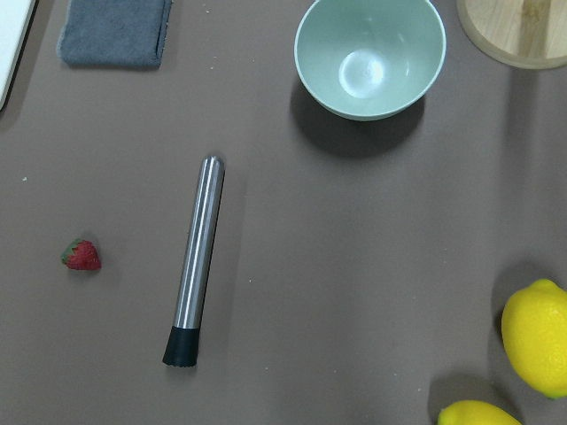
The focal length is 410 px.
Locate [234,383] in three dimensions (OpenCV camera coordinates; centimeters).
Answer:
(-4.9, 16.7, 39.7)

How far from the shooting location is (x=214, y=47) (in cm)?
45.2

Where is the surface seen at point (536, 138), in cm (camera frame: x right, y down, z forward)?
(24.0, -6.9, 39.0)

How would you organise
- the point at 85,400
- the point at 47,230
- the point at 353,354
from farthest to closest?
the point at 47,230, the point at 85,400, the point at 353,354

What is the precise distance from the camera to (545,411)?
35.5 cm

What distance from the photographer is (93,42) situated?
18.15 inches

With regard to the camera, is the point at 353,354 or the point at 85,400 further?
the point at 85,400

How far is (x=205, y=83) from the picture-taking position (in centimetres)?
44.7

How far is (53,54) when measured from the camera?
481 millimetres

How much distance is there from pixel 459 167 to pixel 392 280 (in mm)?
127

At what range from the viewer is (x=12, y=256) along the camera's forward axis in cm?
45.1

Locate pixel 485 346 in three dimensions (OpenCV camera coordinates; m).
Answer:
(0.182, 0.123, 0.370)

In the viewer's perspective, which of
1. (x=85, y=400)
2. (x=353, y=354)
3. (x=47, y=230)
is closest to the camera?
(x=353, y=354)

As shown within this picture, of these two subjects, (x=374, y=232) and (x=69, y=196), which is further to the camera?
(x=69, y=196)

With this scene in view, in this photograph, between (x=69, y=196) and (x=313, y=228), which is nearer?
(x=313, y=228)

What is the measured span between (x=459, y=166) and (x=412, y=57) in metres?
0.114

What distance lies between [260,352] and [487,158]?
0.944 ft

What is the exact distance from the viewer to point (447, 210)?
392mm

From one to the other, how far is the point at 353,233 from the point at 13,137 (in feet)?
1.317

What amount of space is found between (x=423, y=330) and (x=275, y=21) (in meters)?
0.352

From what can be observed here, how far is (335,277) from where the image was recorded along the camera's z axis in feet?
1.305

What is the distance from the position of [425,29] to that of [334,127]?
0.121 meters

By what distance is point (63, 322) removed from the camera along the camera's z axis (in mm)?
431
